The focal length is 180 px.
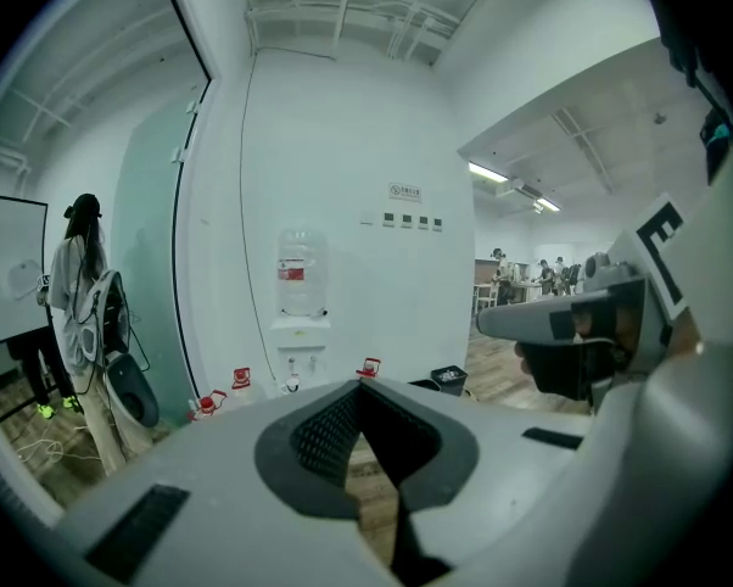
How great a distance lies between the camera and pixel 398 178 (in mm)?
1161

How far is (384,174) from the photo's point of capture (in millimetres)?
1127

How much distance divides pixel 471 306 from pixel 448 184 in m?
1.05

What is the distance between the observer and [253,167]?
2.878 ft

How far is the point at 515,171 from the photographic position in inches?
120.02

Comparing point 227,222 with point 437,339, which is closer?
point 227,222

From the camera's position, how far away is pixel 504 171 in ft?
9.85

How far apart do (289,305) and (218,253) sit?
1.858 ft

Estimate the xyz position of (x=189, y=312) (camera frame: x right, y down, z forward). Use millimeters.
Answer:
(-894, 104, 705)

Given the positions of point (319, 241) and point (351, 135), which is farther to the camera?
point (351, 135)

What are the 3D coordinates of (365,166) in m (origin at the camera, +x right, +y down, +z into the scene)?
(0.001, -0.858, 1.083)

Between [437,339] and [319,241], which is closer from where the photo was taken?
[319,241]

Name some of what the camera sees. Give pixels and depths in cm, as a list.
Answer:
- dispenser [301, 340]: 84.4 cm

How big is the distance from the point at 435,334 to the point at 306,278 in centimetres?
108.1

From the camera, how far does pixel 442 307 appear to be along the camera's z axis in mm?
1397

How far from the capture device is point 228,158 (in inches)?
31.92

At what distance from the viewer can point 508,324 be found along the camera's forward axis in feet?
0.45

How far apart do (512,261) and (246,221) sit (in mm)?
5825
